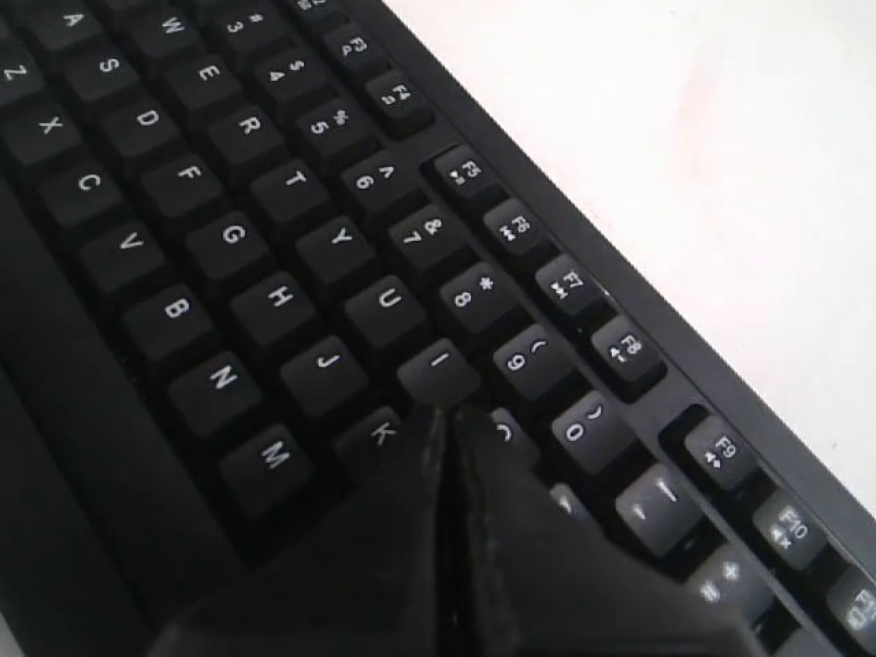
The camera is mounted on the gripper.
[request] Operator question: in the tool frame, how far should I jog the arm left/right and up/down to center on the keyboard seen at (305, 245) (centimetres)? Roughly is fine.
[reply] Move the gripper 3 centimetres left and 3 centimetres up.
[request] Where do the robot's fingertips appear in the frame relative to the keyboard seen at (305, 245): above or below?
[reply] The robot's fingertips appear below the keyboard seen at (305, 245) in the frame.
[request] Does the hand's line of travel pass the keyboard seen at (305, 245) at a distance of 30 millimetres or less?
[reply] No
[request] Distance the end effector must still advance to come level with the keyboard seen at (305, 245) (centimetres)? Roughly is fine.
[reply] I'd say 5 centimetres.
